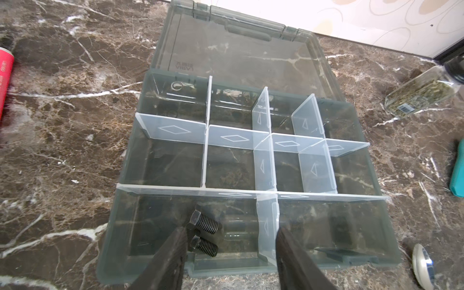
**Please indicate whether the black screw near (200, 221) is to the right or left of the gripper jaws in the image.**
left

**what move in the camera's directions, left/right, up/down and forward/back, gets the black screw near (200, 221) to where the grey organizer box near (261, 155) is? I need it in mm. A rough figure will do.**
right 71mm, up 65mm, forward 24mm

